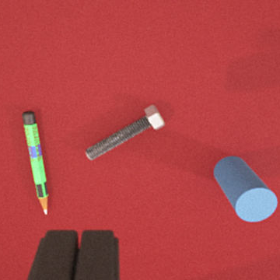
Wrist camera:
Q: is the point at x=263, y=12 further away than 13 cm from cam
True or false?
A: True
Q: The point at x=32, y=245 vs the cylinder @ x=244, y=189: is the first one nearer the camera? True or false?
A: False
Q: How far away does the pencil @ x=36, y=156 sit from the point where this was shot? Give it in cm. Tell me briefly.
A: From the lens, the pencil @ x=36, y=156 is about 20.0 cm away.
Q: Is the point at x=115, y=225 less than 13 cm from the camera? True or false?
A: False
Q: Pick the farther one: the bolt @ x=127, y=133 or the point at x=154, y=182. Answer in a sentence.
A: In terms of distance to the camera, between the bolt @ x=127, y=133 and the point at x=154, y=182 the larger belongs to the point at x=154, y=182.
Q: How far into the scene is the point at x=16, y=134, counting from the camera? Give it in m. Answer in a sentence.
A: The point at x=16, y=134 appears at a camera distance of 0.202 m.
